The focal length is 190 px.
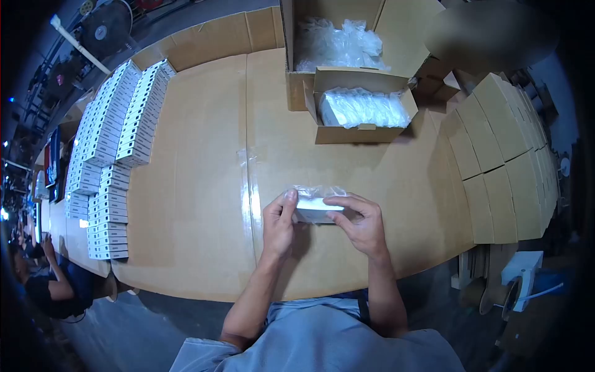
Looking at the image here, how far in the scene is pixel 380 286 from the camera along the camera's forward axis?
0.306 meters

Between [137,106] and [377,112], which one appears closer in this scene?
[377,112]

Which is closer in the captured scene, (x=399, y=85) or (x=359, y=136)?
(x=399, y=85)

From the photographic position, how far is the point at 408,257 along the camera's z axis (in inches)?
15.59

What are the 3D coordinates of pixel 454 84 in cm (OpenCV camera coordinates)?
(56.5, -35.8, 41.0)

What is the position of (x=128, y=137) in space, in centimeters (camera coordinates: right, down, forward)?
(-48.9, -14.4, 39.6)

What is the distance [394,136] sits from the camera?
0.468 meters

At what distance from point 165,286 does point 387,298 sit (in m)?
0.566

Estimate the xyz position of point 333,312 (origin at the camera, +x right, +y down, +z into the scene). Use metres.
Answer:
(0.087, 0.269, 0.338)

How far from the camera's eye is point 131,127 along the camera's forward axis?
40.2 cm

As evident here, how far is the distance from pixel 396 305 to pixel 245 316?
0.313m

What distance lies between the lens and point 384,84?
13.82 inches

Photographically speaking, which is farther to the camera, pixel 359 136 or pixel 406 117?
pixel 359 136

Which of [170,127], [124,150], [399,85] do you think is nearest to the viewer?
[399,85]

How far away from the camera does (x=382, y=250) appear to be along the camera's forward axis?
294 millimetres

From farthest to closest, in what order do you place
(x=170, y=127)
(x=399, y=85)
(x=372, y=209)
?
(x=170, y=127) > (x=399, y=85) > (x=372, y=209)

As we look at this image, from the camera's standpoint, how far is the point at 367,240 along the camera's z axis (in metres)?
0.294

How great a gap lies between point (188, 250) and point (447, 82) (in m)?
0.937

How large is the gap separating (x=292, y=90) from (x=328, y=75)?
0.098 meters

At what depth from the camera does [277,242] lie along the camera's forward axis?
300 mm

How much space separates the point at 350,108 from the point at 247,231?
365 millimetres

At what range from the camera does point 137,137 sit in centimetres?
41.3

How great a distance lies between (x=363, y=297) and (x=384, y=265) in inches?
7.25
